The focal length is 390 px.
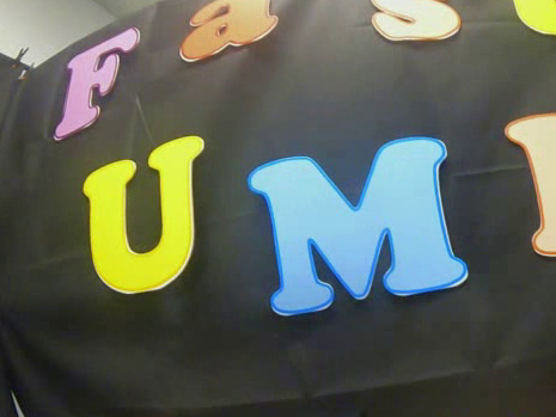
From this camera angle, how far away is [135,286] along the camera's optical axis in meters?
0.722

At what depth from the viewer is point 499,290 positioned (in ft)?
1.740

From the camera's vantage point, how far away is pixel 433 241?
0.581 meters

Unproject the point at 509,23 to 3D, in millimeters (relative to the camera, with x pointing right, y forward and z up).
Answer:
(424, 614, 475)

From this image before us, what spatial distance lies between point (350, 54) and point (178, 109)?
36.5 cm

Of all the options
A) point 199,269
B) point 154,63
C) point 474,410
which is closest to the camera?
point 474,410

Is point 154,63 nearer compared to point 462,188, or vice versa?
point 462,188

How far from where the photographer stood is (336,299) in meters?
0.611

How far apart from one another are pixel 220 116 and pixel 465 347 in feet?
2.166

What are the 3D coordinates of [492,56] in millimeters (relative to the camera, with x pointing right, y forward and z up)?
(375, 612, 358)

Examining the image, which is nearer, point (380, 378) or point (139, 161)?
point (380, 378)

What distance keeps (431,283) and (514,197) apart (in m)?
0.223

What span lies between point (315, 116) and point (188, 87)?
304 millimetres

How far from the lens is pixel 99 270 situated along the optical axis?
75.5 cm

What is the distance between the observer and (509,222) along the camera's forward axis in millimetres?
547

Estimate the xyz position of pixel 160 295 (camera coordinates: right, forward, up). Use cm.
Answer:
(-23.7, 70.6, -17.5)

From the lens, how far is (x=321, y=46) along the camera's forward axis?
0.716 meters

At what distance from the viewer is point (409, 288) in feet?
1.896

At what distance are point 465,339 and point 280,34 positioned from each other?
0.773m

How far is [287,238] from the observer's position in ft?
2.151

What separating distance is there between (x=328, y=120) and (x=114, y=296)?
574 millimetres

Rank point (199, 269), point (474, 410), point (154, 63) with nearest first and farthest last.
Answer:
point (474, 410)
point (199, 269)
point (154, 63)

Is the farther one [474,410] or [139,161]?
[139,161]
